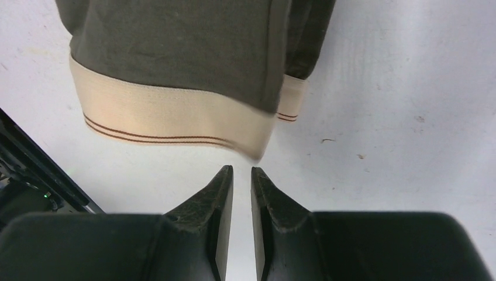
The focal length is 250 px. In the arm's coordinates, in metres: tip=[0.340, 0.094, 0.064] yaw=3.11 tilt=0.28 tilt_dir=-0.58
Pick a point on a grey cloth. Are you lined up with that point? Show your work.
Grey cloth: at (205, 45)
Spot straight below the gripper: (257, 121)
Offset right in the picture ≈ -0.018 m
Offset up in the picture ≈ 0.068 m
Picture right, in the arm's axes = (cos(yaw), sin(yaw)) = (cos(3.11), sin(3.11)) = (-1.000, 0.032)
Picture up, in the arm's axes = (-sin(yaw), cos(yaw)) = (-0.032, -1.000)
Move = offset right × picture right + offset up × picture up = -0.018 × (-1.000, 0.032) + 0.068 × (-0.032, -1.000) = (0.016, -0.069) m
Target = tip + move = (0.340, 0.094) + (0.016, -0.069) = (0.356, 0.025) m
Length of the move = √(0.016² + (-0.069)²) = 0.071 m
Lined up (within 0.02 m)? 0.071 ≥ 0.02, so no
